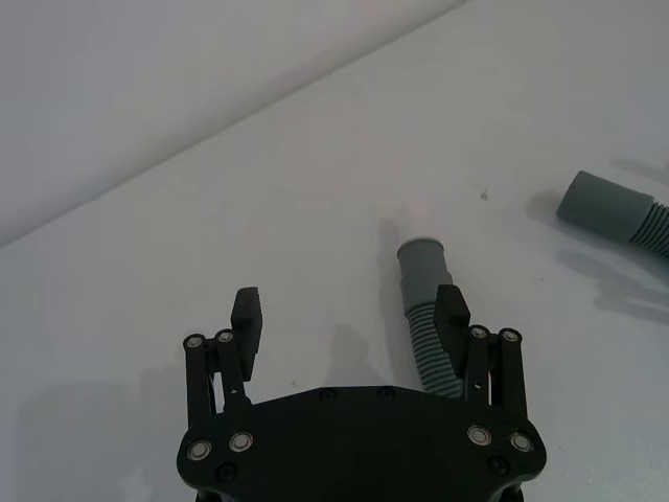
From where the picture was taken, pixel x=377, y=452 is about four inches away.
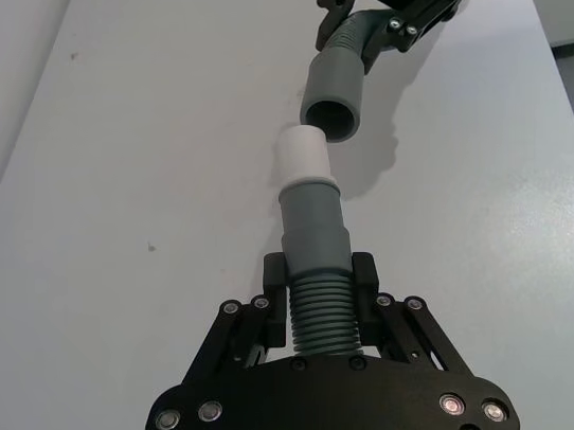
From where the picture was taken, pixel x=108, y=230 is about thirteen inches away.
